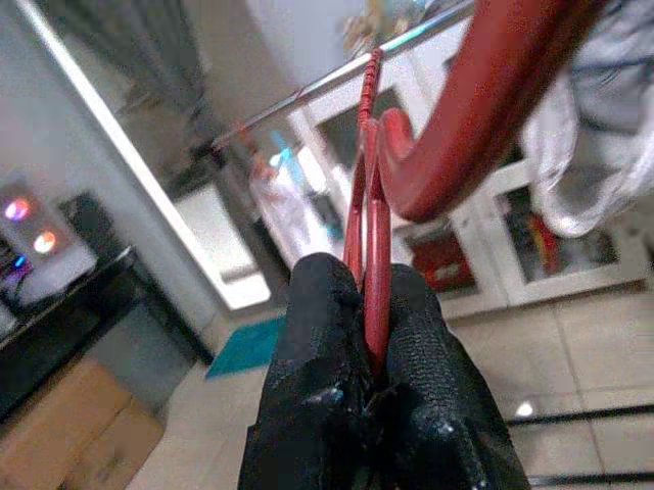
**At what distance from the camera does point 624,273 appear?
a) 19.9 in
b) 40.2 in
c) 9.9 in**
b) 40.2 in

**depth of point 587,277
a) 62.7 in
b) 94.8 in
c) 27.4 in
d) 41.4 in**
d) 41.4 in

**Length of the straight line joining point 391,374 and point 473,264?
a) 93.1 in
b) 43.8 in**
b) 43.8 in

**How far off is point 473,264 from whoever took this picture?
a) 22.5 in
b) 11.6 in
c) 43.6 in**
c) 43.6 in

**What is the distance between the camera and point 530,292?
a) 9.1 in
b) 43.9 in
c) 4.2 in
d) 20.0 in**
b) 43.9 in

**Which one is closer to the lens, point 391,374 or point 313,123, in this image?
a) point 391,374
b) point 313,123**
a) point 391,374

